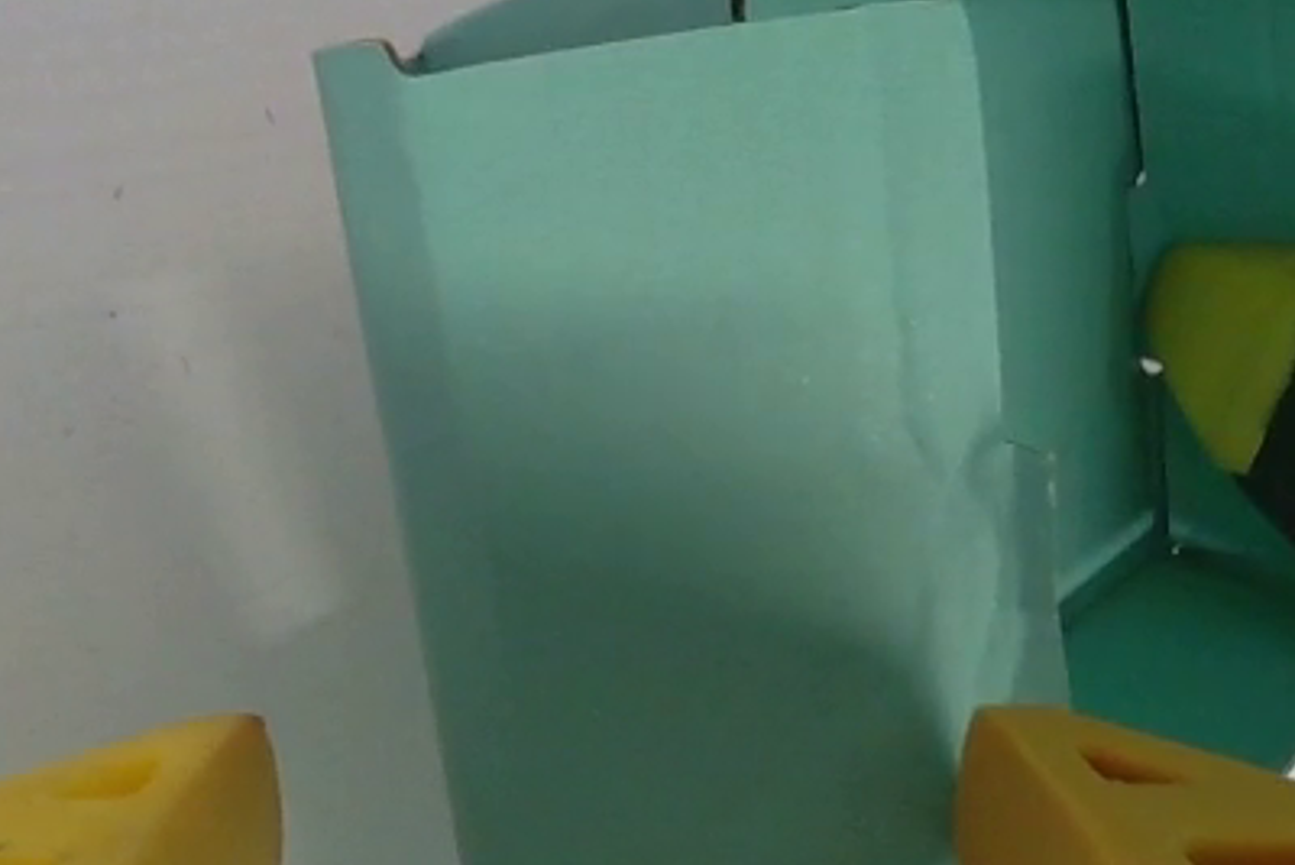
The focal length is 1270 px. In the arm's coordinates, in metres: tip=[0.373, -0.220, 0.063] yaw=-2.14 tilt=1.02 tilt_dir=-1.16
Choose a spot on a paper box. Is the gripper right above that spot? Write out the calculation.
Paper box: pixel (755, 234)
Going straight down, the gripper lands at: (618, 778)
Gap right in the picture ~ -0.005 m (measured in the arm's xy plane; from this camera angle, the point appears right of the landing spot)
Gap up in the picture ~ 0.035 m
Picture right, in the arm's axes = (cos(yaw), sin(yaw)) = (cos(-2.14), sin(-2.14)) = (-0.539, -0.842)
Picture up, in the arm's axes = (-sin(yaw), cos(yaw)) = (0.842, -0.539)
Move = gap right * picture right + gap up * picture up = -0.005 * (-0.539, -0.842) + 0.035 * (0.842, -0.539) = (0.032, -0.015) m
Target = tip + move = (0.373, -0.220) + (0.032, -0.015) = (0.405, -0.235) m
Length of the move = sqrt(0.032**2 + (-0.015)**2) = 0.035 m
Lined up (within 0.02 m)? 0.035 >= 0.02, so no
